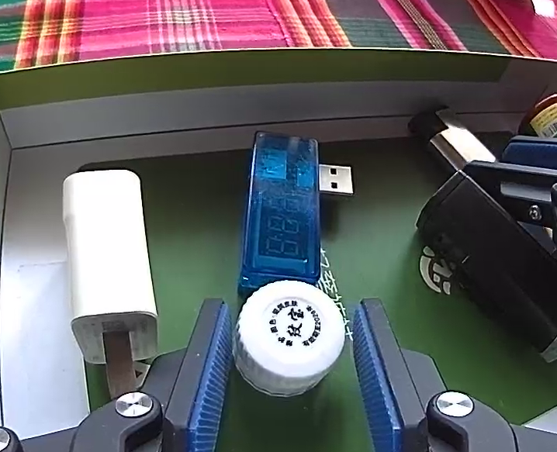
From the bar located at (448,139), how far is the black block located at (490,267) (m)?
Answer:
0.059 metres
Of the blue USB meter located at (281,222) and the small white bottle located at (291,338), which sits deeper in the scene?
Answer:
The blue USB meter.
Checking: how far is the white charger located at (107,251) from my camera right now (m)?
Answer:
It's 0.102 metres away.
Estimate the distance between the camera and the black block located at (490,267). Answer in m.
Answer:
0.139 metres from the camera.
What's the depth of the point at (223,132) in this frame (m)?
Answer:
That's 0.168 metres.
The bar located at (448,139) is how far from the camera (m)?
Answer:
0.175 metres or so.
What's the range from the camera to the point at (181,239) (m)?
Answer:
Around 0.145 metres.
